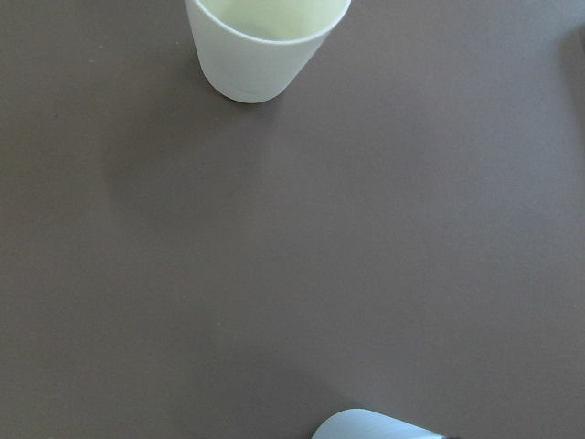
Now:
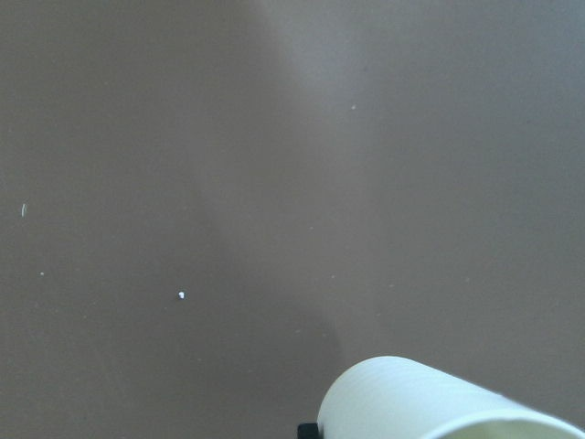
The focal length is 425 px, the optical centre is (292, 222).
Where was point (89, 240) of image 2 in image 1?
out of view
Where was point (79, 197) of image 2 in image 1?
out of view
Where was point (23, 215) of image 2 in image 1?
out of view
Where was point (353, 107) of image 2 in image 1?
out of view
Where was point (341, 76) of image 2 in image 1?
out of view
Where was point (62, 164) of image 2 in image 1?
out of view
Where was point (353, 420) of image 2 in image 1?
out of view
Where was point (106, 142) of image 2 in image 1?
out of view
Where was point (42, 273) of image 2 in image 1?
out of view
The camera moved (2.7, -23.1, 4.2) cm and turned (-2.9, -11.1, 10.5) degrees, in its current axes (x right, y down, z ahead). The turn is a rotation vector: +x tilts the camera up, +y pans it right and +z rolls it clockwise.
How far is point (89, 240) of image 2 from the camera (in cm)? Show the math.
Match in image 1: out of view, so can't triangulate
Depth by eye: about 23.2 cm
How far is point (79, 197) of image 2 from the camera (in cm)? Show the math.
Match in image 1: out of view, so can't triangulate
Depth by eye: about 23.5 cm
